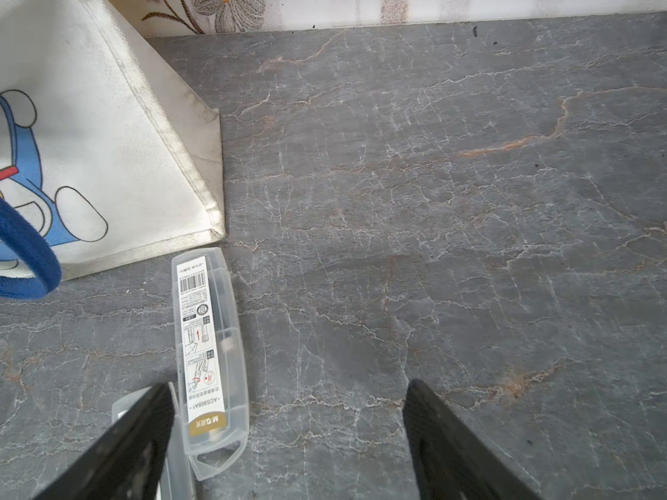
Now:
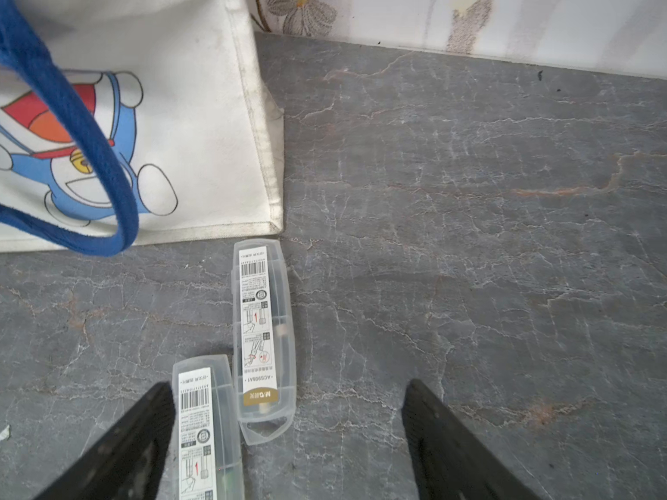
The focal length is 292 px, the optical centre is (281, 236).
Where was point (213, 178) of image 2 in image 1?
[134, 192]
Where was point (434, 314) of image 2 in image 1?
[391, 298]
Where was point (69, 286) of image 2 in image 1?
[4, 335]
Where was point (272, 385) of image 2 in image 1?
[220, 407]
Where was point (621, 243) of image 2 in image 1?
[576, 188]
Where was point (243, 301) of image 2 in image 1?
[183, 320]
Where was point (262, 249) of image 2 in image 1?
[201, 260]
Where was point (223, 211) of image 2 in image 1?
[157, 225]
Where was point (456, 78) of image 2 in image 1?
[392, 48]
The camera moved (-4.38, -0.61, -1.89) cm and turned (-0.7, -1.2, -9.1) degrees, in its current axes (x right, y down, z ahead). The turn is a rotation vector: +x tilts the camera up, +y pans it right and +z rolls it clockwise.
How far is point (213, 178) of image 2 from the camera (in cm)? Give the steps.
Same point in image 1: (134, 192)
Lens distortion: small
With the camera's turn undone = (134, 192) rotated by (0.7, 1.2, 9.1) degrees = (150, 167)
Disparity in x = 150 − 213 = -63 px
Pixels from centre = 150 − 281 = -131 px
Depth = (focal length × move right − pixels from centre × move ahead) / disparity = (292 × (-4.38) − (-131) × (-1.89)) / (-63) = (-1278.96 − 247.59) / (-63) = -1526.55 / (-63) = 24.2 cm
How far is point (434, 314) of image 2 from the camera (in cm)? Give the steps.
Same point in image 1: (391, 298)
Lens distortion: small
With the camera's turn undone = (391, 298) rotated by (0.7, 1.2, 9.1) degrees = (387, 312)
Disparity in x = 387 − 434 = -47 px
Pixels from centre = 387 − 281 = 106 px
Depth = (focal length × move right − pixels from centre × move ahead) / disparity = (292 × (-4.38) − 106 × (-1.89)) / (-47) = (-1278.96 − (-200.34)) / (-47) = -1078.62 / (-47) = 22.9 cm
